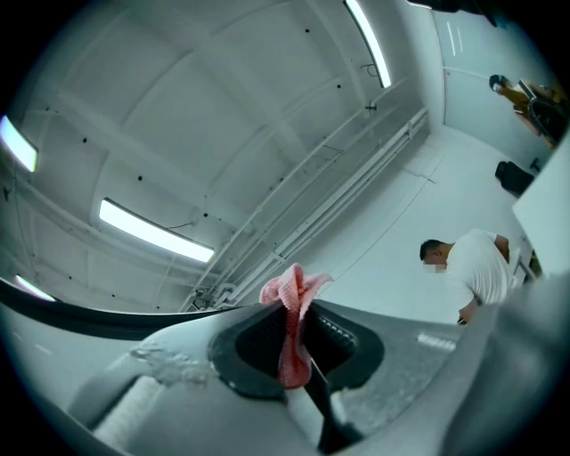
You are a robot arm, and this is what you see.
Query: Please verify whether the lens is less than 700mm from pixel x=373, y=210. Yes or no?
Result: no
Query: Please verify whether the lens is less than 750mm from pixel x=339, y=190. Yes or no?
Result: no
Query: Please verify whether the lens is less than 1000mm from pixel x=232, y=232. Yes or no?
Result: no
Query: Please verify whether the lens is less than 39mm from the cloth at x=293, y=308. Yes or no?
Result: no
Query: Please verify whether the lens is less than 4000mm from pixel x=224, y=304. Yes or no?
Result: yes
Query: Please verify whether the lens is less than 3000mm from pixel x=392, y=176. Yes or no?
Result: yes
